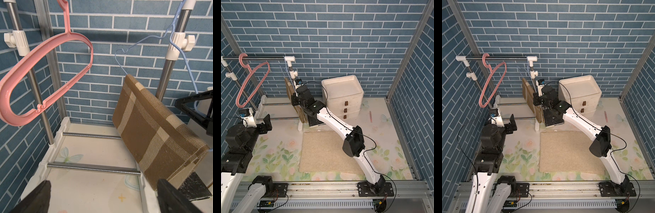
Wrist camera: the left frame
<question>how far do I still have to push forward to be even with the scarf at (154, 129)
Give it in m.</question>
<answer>It's 0.201 meters.</answer>
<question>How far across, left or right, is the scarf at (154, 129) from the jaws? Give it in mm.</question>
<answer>Estimate: 134 millimeters to the right.</answer>
